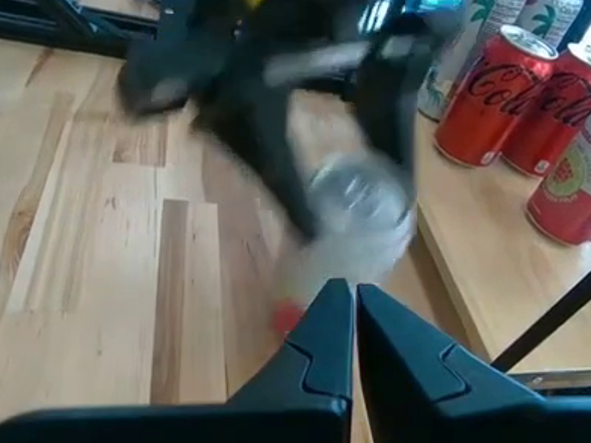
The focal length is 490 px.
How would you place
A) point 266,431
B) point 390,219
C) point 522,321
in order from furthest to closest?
point 522,321 > point 390,219 > point 266,431

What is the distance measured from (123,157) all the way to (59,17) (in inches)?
7.73

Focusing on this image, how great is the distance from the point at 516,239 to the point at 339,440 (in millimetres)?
420

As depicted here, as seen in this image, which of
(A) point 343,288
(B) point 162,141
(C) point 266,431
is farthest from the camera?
(B) point 162,141

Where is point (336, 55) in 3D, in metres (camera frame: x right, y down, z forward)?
(0.020, -0.080, 0.235)

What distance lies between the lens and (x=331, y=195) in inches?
9.20

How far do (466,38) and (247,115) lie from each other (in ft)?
1.132

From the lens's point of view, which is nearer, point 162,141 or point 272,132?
point 272,132

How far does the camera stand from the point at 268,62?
0.678 ft

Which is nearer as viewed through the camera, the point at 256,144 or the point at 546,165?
the point at 256,144

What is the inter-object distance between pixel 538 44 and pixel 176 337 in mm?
379

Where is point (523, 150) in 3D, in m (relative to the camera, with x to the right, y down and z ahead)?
(0.228, -0.071, 0.478)

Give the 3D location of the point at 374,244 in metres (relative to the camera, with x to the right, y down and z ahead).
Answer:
(0.037, 0.011, 0.231)

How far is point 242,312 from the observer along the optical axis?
34.6 cm

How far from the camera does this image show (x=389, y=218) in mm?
234

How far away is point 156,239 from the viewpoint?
37.5cm

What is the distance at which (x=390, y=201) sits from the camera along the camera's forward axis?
9.32 inches

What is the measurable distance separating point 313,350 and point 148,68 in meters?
0.142

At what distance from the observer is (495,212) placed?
43.2cm

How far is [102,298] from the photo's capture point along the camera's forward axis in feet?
1.072

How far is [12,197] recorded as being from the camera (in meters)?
0.369

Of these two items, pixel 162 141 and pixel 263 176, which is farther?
pixel 162 141

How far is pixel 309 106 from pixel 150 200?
249 millimetres
